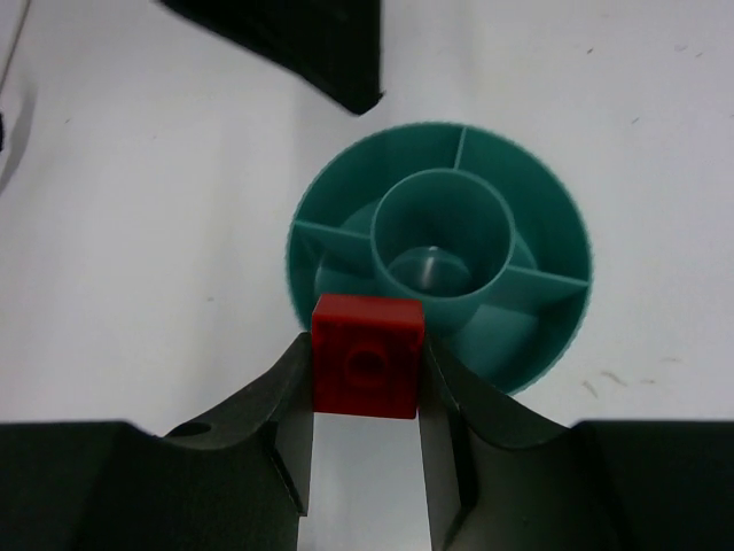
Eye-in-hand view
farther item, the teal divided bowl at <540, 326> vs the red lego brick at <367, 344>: teal divided bowl
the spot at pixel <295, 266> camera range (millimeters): 230
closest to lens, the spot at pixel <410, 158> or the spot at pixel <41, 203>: spot at pixel <410, 158>
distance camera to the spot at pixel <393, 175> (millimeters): 278
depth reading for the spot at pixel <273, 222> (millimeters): 329
